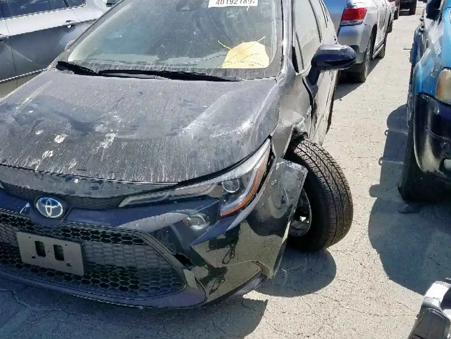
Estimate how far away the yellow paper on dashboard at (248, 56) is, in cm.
303.7
